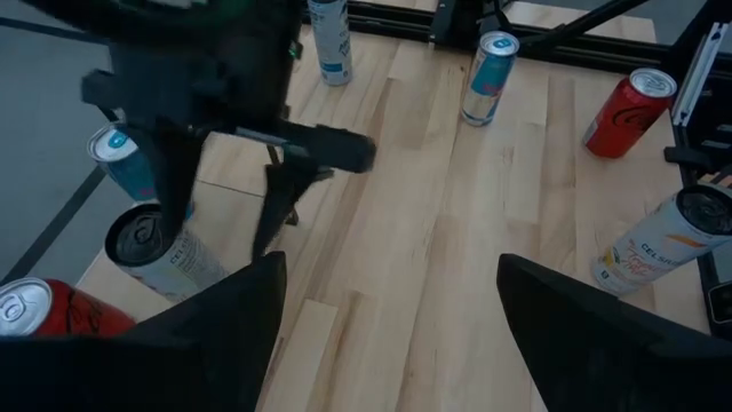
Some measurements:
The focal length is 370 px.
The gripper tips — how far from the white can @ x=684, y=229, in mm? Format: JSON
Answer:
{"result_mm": 354}
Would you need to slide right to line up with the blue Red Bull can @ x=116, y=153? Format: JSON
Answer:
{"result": false}
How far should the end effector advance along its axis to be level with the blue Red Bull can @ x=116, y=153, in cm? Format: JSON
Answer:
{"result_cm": 25.1}
